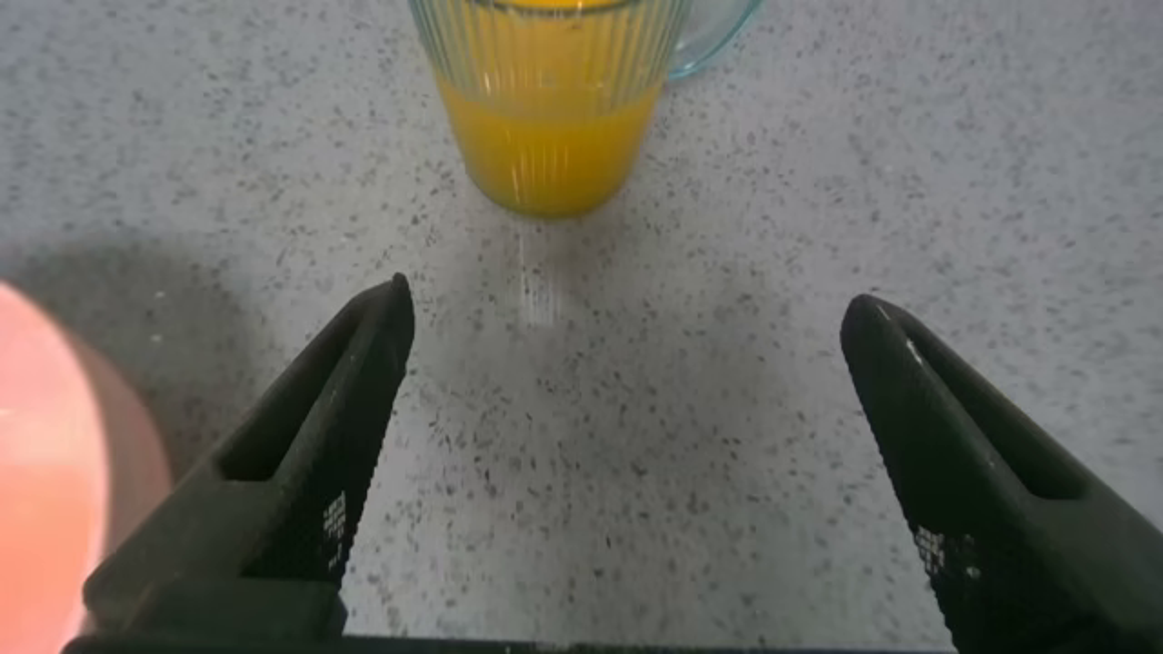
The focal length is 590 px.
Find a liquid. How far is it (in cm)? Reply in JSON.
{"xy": [547, 79], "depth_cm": 15.0}
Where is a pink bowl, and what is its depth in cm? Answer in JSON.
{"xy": [49, 429], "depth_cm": 17.6}
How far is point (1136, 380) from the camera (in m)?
0.22
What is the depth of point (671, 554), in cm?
19.5
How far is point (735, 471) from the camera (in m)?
0.20
